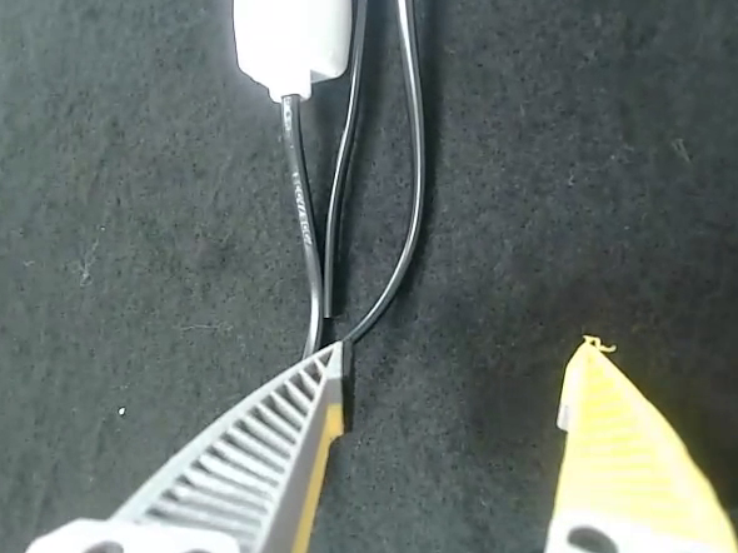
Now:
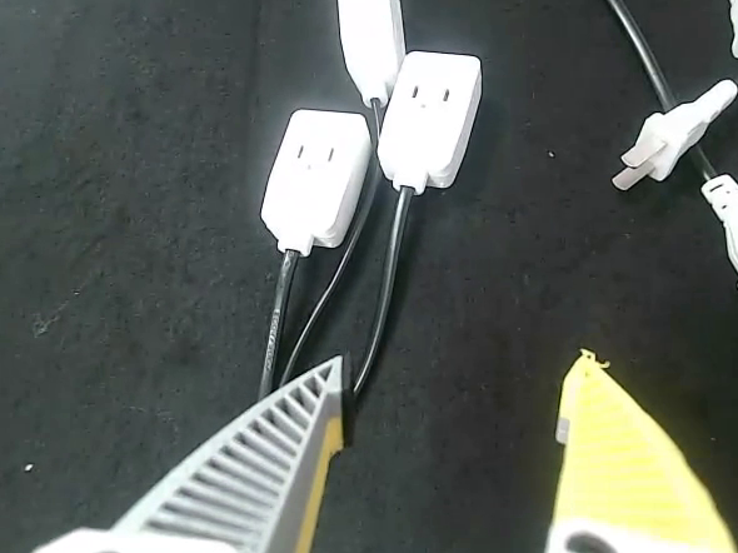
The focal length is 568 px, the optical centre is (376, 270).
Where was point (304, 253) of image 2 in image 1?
[305, 95]
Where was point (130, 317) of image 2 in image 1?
[159, 234]
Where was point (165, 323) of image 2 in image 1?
[193, 229]
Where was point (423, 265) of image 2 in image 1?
[454, 55]
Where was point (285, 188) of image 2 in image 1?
[253, 19]
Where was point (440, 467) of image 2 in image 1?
[541, 296]
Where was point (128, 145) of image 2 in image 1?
[94, 50]
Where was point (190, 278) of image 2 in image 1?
[201, 172]
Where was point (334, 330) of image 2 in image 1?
[370, 176]
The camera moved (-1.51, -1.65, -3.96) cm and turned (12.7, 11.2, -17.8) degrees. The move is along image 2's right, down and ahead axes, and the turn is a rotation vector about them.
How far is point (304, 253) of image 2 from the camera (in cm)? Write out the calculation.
In image 1: (305, 95)
Lens distortion: small
With the camera's turn undone = (305, 95) rotated by (-12.7, -11.2, 17.8) degrees = (234, 191)
Shift in x = 234 − 304 = -70 px
Pixels from centre = 234 − 376 = -142 px
Depth = (focal length × move right − pixels from centre × move ahead) / shift = (568 × (-1.51) − (-142) × (-3.96)) / (-70) = (-857.68 − 562.32) / (-70) = -1420 / (-70) = 20.3 cm
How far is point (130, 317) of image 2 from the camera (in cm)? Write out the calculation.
In image 1: (159, 234)
Lens distortion: small
With the camera's turn undone = (159, 234) rotated by (-12.7, -11.2, 17.8) degrees = (26, 272)
Shift in x = 26 − 130 = -104 px
Pixels from centre = 26 − 376 = -350 px
Depth = (focal length × move right − pixels from centre × move ahead) / shift = (568 × (-1.51) − (-350) × (-3.96)) / (-104) = (-857.68 − 1386) / (-104) = -2243.68 / (-104) = 21.6 cm
